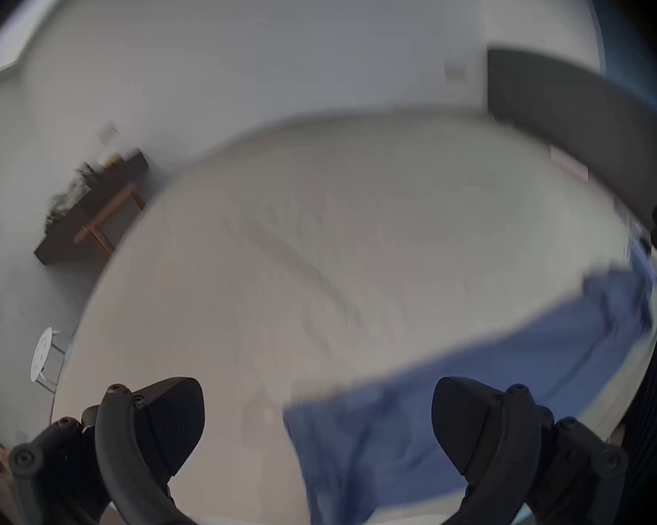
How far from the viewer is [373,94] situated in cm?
102.1

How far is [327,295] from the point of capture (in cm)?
31.4

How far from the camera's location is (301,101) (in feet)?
3.328

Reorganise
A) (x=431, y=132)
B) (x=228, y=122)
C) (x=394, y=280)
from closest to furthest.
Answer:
1. (x=394, y=280)
2. (x=431, y=132)
3. (x=228, y=122)

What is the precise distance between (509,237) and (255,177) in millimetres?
704

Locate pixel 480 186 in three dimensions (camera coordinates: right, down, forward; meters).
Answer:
(0.381, -0.193, 0.456)

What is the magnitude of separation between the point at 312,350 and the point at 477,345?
21.0cm

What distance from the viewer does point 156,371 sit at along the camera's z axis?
0.837ft

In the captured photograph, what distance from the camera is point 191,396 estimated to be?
0.071 m

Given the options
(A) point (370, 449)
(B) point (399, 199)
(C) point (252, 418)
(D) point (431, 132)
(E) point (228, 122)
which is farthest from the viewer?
(E) point (228, 122)

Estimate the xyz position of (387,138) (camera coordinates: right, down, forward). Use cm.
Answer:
(22.4, -46.6, 74.0)

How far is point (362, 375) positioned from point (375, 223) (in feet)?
0.888

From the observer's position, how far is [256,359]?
0.259 metres

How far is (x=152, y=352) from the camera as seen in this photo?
280 mm

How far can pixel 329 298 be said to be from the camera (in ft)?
1.016

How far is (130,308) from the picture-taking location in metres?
0.358

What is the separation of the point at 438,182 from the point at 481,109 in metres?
1.300

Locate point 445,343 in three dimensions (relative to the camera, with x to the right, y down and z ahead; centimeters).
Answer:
(14.5, 9.7, 23.8)

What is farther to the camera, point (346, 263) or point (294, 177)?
point (294, 177)

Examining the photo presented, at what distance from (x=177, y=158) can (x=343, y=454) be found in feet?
5.149

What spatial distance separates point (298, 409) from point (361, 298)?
6.52 inches

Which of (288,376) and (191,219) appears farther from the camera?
(191,219)
